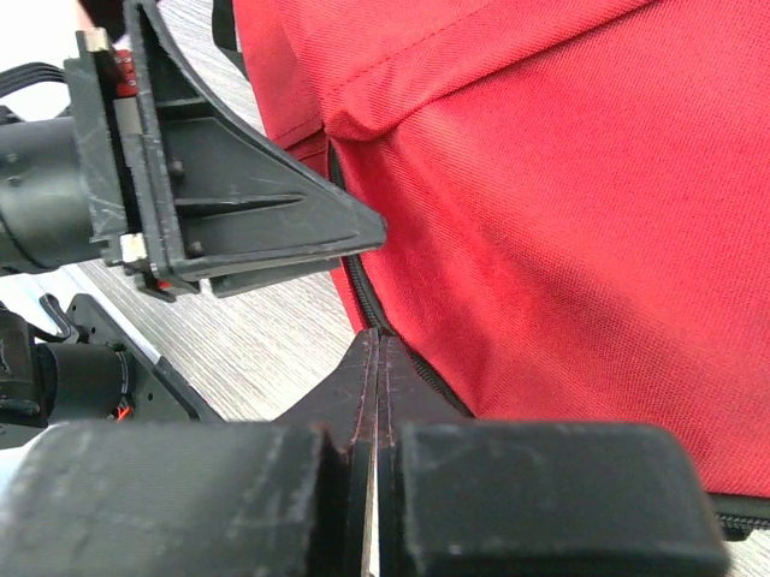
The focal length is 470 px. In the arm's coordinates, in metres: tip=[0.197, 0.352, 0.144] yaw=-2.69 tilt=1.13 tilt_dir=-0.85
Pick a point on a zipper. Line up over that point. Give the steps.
Zipper: at (369, 305)
Going straight down, the gripper lands at: (449, 353)
Gap right in the picture ≈ -0.035 m
Gap up in the picture ≈ 0.021 m
Picture right, in the arm's axes = (cos(yaw), sin(yaw)) = (cos(-2.69), sin(-2.69)) = (-0.900, -0.436)
Picture up, in the arm's axes = (-sin(yaw), cos(yaw)) = (0.436, -0.900)
Move = gap right · picture right + gap up · picture up = -0.035 · (-0.900, -0.436) + 0.021 · (0.436, -0.900) = (0.041, -0.004) m
Target = tip + move = (0.197, 0.352) + (0.041, -0.004) = (0.238, 0.348) m
Length of the move = √(0.041² + (-0.004)²) = 0.041 m
Lined up to begin with (within 0.02 m)? 0.041 ≥ 0.02, so no
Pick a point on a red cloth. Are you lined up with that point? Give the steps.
Red cloth: at (560, 156)
Going straight down, the gripper lands at: (449, 353)
Gap right in the picture ≈ 0.052 m
Gap up in the picture ≈ 0.069 m
Picture right, in the arm's axes = (cos(yaw), sin(yaw)) = (cos(-2.69), sin(-2.69)) = (-0.900, -0.436)
Picture up, in the arm's axes = (-sin(yaw), cos(yaw)) = (0.436, -0.900)
Move = gap right · picture right + gap up · picture up = 0.052 · (-0.900, -0.436) + 0.069 · (0.436, -0.900) = (-0.017, -0.085) m
Target = tip + move = (0.197, 0.352) + (-0.017, -0.085) = (0.180, 0.267) m
Length of the move = √((-0.017)² + (-0.085)²) = 0.087 m
Lined up (within 0.02 m)? 0.087 ≥ 0.02, so no
